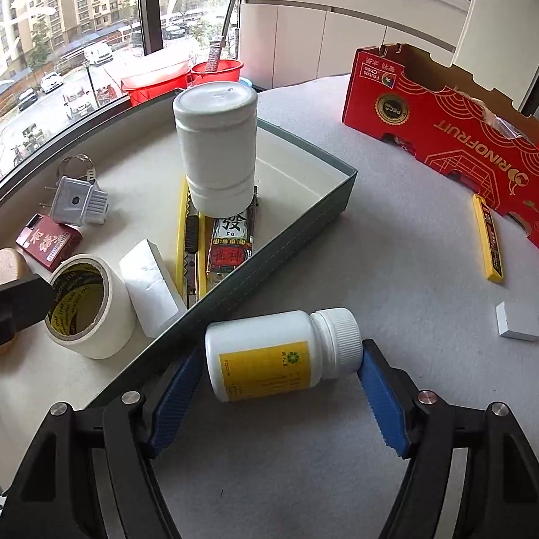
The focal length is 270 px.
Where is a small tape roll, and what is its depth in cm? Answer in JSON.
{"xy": [108, 320], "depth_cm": 9.9}
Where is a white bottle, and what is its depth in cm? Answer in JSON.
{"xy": [275, 353], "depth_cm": 9.6}
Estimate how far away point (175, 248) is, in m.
0.151
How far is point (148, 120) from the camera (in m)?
0.205
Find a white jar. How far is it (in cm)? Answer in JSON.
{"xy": [215, 114], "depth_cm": 9.3}
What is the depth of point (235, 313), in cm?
13.8
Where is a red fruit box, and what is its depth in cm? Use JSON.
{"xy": [463, 130], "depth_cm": 17.3}
